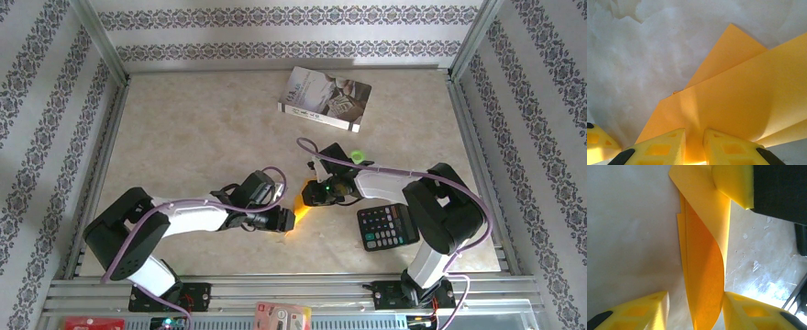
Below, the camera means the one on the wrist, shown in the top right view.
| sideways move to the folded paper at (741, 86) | 2.4 centimetres to the right |
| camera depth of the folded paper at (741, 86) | 7.6 centimetres |
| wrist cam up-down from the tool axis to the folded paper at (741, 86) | 3.8 centimetres up |
